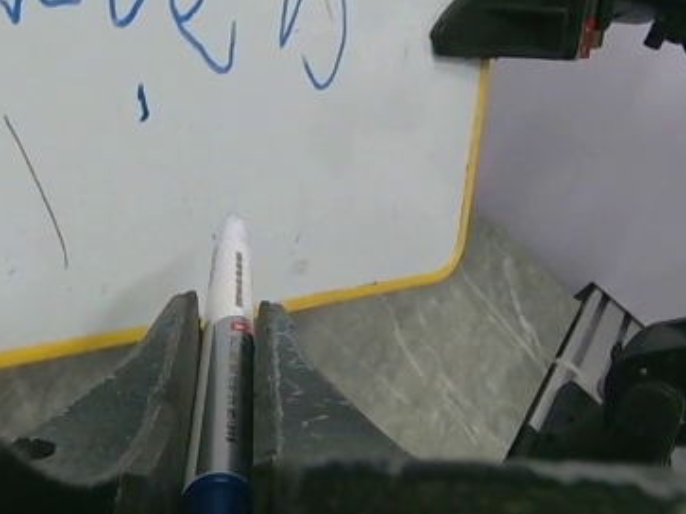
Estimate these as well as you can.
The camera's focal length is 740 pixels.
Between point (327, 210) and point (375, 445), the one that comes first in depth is point (375, 445).
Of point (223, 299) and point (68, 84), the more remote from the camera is point (68, 84).
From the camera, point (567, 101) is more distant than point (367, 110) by 42.1 cm.
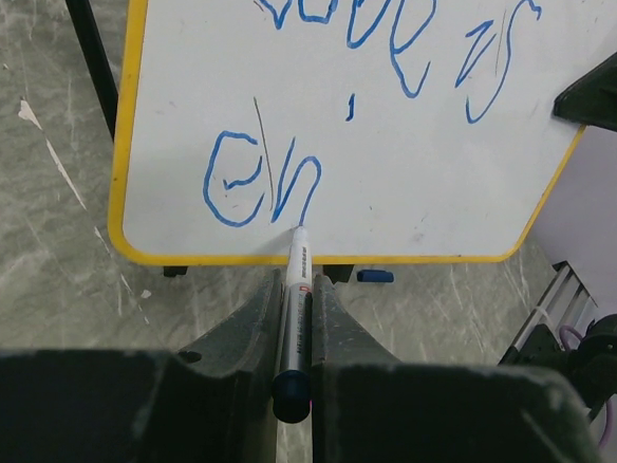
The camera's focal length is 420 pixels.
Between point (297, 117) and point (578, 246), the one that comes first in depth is point (297, 117).
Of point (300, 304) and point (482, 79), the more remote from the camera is point (482, 79).
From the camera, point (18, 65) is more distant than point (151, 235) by 14.0 cm.
